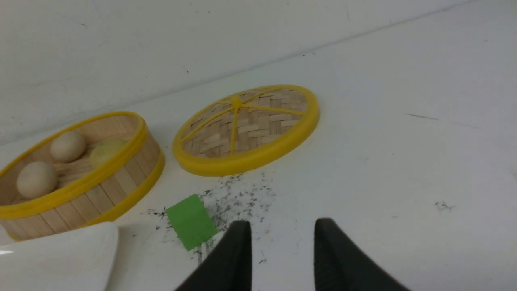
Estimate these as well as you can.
> Imagine showing someone this image flipped left-to-right; which object would they see farther right, the off-white bun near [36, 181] or the green cube near [192, 224]?
The off-white bun
> If I exchange the positions of the off-white bun and the green cube near [192, 224], which way does the green cube near [192, 224] travel in this photo, right or left?
Left
> If you cut the picture in two and binned the half without the part of the plate near [59, 262], which half, right or left, did you bin?
Right
> If you could just squeeze the basket near [250, 127] through an opening, would the green cube near [192, 224] make it through that same opening?
Yes
